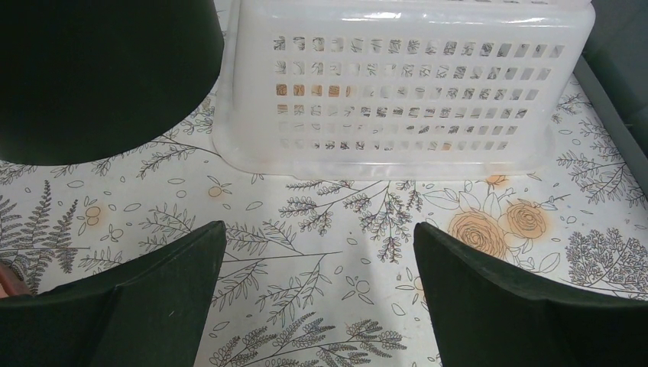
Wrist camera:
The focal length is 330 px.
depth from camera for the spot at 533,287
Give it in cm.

The depth is 7.7 cm.

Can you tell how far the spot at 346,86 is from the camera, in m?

0.193 m or so.

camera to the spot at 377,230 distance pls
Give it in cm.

It's 21.7 cm away.

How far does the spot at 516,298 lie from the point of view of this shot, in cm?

Looks like 7.2 cm.

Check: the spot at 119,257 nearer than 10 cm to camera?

no

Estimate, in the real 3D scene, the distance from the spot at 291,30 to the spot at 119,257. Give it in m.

Best guess: 0.168 m.

